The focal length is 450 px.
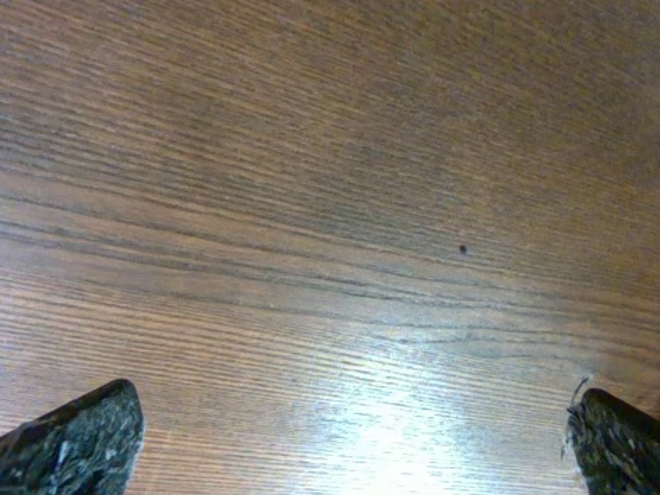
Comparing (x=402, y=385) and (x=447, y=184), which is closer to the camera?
(x=447, y=184)

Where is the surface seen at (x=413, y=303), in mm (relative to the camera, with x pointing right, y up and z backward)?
(31, -21, -166)

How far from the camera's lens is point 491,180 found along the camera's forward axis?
0.155 metres

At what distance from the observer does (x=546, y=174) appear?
15.8 cm

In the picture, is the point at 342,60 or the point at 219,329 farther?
the point at 219,329

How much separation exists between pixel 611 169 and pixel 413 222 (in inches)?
3.17

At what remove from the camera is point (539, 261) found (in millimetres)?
170

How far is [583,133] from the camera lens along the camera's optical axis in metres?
0.155

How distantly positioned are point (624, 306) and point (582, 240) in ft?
0.140

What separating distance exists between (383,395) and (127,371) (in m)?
0.092

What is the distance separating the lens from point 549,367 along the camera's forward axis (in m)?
0.189

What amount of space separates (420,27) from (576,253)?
105mm

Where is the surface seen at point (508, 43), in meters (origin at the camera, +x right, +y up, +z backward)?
(0.057, 0.065, -0.140)

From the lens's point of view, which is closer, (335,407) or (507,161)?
(507,161)

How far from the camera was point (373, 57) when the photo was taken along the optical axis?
0.135 metres

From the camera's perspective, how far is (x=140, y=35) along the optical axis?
0.124 m

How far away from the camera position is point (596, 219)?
0.168 m

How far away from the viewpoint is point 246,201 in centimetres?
14.3

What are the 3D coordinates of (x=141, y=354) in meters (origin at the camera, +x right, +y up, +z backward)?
(-0.061, -0.035, -0.154)

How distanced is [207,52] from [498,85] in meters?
0.091

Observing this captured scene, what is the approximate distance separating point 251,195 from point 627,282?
0.518 feet
